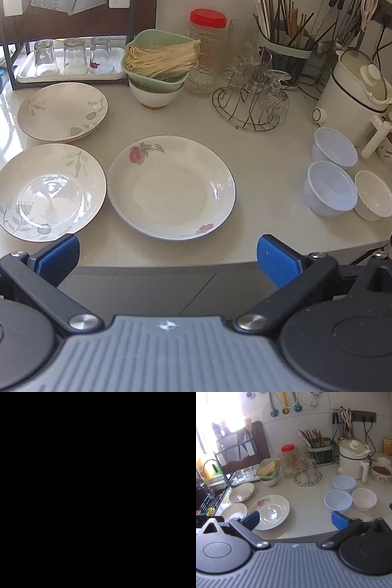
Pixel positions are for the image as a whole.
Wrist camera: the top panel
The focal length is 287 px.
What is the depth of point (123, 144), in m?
0.53
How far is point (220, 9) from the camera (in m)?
0.66
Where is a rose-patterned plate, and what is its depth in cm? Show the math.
Position in the image: (171, 186)
Opposite edges: (107, 188), (236, 188)
Apparent size = 236 − 107 = 129 px
Physical size ≈ 20.2 cm
Distance = focal length × physical size / apparent size = 287 × 20.2 / 129 = 44.9 cm
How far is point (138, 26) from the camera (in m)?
0.61
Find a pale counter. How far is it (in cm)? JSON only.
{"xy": [265, 168], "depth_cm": 54.0}
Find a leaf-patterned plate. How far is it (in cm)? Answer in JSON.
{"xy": [49, 192], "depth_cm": 43.5}
